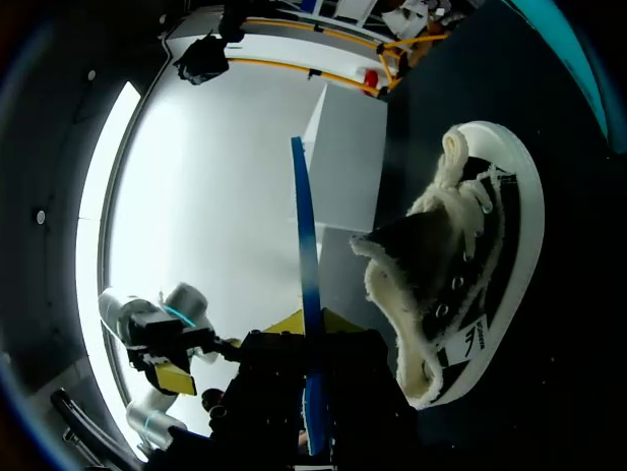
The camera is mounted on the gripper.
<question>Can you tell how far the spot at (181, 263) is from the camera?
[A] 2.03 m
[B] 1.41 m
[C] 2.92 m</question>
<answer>B</answer>
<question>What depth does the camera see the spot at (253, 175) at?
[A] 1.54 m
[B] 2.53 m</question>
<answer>A</answer>
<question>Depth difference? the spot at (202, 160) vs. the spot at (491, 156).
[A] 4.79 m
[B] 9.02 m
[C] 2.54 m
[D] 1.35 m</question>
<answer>D</answer>
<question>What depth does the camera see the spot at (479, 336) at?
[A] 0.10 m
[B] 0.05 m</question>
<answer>A</answer>
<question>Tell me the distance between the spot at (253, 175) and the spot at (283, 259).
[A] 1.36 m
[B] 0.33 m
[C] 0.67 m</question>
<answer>C</answer>
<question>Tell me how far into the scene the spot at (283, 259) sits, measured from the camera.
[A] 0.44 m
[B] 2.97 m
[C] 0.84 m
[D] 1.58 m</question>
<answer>D</answer>
